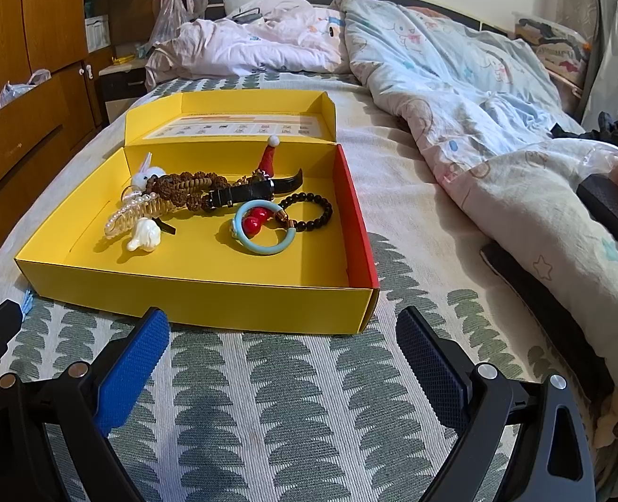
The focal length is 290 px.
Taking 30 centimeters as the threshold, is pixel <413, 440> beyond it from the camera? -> no
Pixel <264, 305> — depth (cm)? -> 19.6 centimeters
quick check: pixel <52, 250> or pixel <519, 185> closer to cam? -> pixel <52, 250>
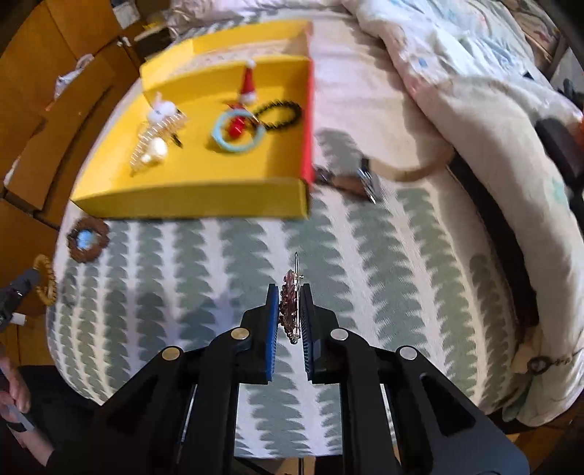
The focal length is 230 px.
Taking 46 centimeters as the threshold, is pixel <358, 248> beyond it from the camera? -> no
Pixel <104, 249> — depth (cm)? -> 24.7 centimeters
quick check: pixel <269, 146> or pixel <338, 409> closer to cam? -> pixel <338, 409>
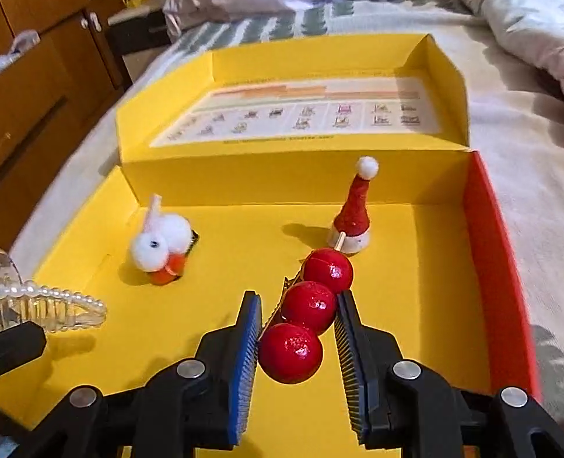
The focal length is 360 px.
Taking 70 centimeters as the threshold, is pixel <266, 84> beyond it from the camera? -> no
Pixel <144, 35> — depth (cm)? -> 129.3 centimeters
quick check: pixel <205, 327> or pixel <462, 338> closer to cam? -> pixel <462, 338>
